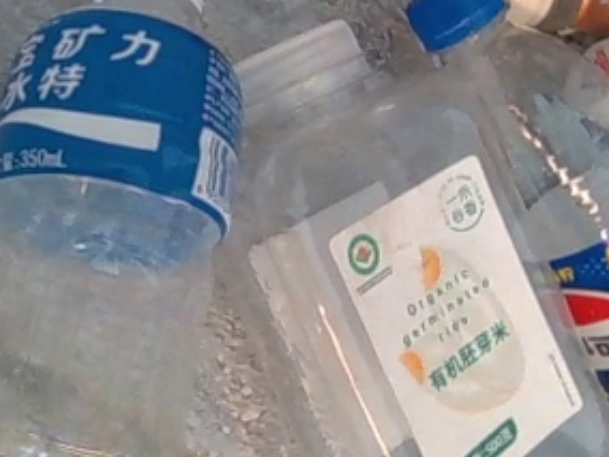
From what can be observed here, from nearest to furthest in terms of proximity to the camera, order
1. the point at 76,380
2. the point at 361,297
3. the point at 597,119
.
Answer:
1. the point at 76,380
2. the point at 361,297
3. the point at 597,119

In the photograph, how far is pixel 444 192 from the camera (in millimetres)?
252

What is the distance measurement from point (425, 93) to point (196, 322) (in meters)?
0.100

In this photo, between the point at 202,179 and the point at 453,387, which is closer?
the point at 202,179

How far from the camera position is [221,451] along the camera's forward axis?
0.268 metres

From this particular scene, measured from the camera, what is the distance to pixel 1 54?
0.778ft

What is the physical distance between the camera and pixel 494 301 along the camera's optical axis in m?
0.259

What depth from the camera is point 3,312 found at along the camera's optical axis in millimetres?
180

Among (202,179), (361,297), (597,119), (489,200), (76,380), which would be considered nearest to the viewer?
(76,380)

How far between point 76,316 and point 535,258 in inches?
5.80

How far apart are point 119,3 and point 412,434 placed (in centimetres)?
14.3

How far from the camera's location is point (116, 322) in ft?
0.603

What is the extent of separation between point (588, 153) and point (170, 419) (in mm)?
165

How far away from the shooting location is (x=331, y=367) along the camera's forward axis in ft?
0.776

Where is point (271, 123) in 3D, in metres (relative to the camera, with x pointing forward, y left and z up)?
(0.240, 0.010, 0.030)

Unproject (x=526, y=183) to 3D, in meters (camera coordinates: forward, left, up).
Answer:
(0.280, -0.072, 0.015)

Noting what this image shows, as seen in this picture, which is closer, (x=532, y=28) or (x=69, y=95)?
(x=69, y=95)

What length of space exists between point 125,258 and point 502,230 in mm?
125

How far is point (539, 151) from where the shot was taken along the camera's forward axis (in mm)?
275

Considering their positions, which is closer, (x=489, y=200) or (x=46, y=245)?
(x=46, y=245)

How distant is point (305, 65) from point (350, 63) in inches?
0.54

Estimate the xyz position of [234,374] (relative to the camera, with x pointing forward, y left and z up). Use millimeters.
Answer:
(271, 22, -45)

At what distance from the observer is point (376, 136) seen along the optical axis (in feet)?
0.795
